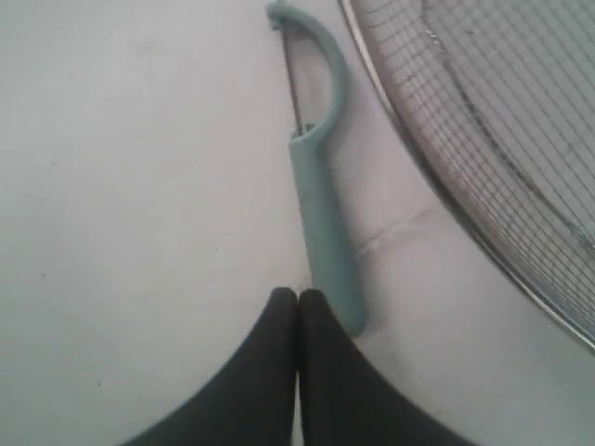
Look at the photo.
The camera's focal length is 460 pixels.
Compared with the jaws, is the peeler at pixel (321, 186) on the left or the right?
Right, as far as I can tell.

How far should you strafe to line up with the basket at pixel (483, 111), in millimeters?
It comes to 91 mm to the right.

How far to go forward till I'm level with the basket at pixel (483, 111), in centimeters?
Looks like 11.9 cm.

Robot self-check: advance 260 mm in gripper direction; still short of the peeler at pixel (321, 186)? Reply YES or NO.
NO

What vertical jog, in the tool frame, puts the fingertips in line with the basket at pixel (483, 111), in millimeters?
Move the gripper 35 mm up.

